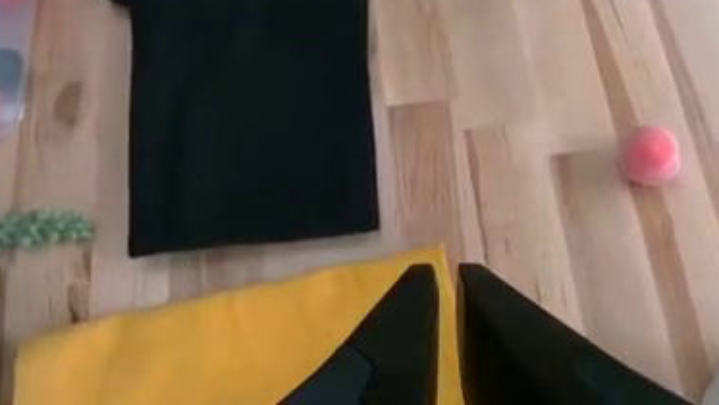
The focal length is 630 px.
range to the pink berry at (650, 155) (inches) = 13.1
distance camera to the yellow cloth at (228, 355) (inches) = 12.9
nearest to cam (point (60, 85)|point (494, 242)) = point (494, 242)
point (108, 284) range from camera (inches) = 14.0
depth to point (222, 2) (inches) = 15.7
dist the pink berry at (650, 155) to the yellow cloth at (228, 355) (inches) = 9.8
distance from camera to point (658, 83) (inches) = 14.6
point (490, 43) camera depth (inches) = 15.3
